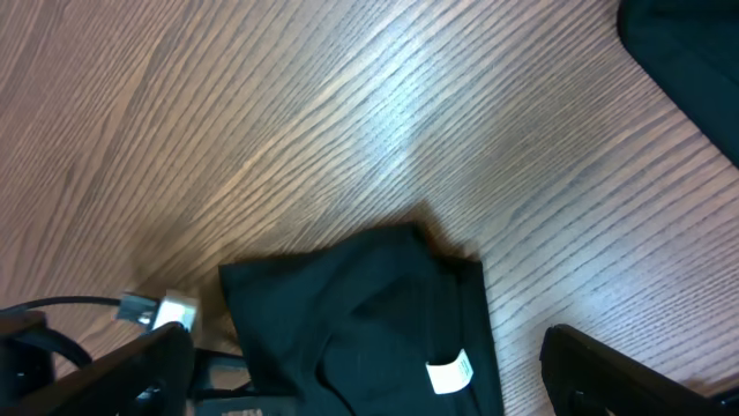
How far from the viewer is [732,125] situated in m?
0.23

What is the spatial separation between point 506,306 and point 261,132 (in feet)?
0.79

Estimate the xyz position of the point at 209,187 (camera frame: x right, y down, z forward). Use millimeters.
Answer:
(-138, -17, 330)

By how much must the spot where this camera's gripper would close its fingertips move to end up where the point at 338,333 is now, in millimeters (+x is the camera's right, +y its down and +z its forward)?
(-23, 72, 221)

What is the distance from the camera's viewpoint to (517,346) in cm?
30.2

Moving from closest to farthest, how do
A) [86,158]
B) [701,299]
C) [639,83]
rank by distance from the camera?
[639,83], [701,299], [86,158]

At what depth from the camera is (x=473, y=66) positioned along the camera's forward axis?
25.7cm

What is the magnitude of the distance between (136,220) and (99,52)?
15.1cm

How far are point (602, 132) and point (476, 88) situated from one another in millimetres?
89

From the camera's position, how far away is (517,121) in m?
0.26

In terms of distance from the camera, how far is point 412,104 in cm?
27.3

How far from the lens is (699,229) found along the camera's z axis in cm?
25.0

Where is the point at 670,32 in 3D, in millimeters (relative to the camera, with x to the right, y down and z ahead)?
(180, -103, 219)

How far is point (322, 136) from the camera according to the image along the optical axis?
0.29 metres

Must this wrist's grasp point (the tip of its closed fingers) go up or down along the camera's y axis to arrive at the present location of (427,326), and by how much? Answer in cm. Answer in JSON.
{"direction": "down", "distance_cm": 5.8}

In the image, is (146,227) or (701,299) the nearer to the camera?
(701,299)

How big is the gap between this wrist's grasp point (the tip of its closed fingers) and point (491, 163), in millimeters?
209

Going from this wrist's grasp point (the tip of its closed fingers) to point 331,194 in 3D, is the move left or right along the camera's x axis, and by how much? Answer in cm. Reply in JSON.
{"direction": "left", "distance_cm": 2.8}

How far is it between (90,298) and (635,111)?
521 mm

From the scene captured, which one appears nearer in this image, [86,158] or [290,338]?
[290,338]

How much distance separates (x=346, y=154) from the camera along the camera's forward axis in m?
0.29

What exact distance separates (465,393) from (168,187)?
317mm

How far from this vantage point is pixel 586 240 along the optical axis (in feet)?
0.88

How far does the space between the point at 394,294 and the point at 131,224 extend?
10.36 inches

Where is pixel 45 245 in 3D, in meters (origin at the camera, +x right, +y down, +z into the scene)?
(-0.341, 0.041, 0.394)

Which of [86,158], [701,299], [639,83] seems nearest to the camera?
[639,83]

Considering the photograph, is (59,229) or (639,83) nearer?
(639,83)
